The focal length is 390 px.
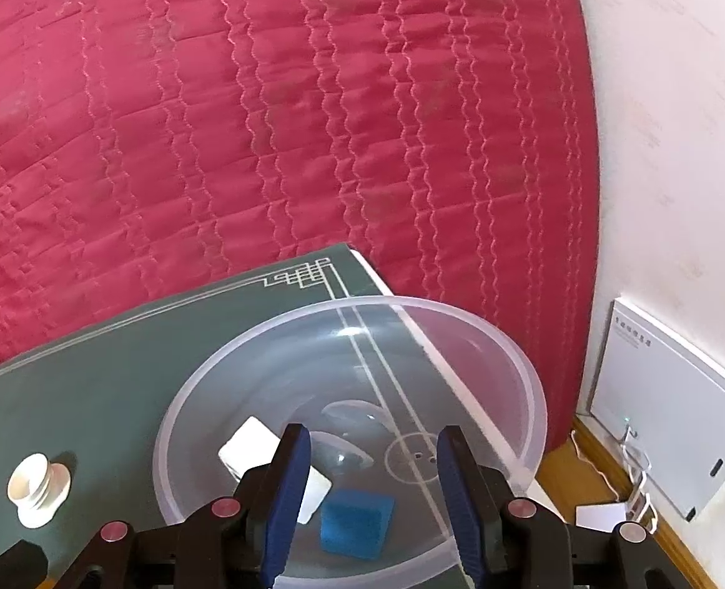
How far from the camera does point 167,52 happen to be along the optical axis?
0.374 m

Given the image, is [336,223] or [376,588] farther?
[336,223]

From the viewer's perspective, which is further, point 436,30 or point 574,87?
point 574,87

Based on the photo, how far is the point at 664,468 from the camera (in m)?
0.549

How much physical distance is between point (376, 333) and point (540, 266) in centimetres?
46.4

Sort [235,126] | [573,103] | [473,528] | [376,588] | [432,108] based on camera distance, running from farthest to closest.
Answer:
1. [573,103]
2. [432,108]
3. [235,126]
4. [376,588]
5. [473,528]

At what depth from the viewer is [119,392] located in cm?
30.3

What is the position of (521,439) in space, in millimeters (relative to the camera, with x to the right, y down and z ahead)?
(79, 70, 169)

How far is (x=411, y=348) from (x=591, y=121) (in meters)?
0.593

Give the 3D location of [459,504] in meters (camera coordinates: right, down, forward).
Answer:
(0.023, 0.050, 0.080)

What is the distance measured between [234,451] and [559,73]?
0.686 m

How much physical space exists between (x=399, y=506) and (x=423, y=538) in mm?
23

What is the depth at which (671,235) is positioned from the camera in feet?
1.649

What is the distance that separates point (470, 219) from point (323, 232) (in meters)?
0.225

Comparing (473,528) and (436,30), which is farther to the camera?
(436,30)

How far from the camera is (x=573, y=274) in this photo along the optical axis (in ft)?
2.205

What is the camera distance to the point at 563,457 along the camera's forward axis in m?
0.871

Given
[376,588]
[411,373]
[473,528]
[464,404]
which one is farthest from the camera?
[411,373]

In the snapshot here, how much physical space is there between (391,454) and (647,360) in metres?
0.671

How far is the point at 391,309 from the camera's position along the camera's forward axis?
0.963 feet

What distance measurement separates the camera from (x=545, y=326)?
69.6 cm

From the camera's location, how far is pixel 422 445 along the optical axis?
0.680 ft

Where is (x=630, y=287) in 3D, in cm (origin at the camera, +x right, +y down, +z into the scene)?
(52.9, -2.7, 63.1)
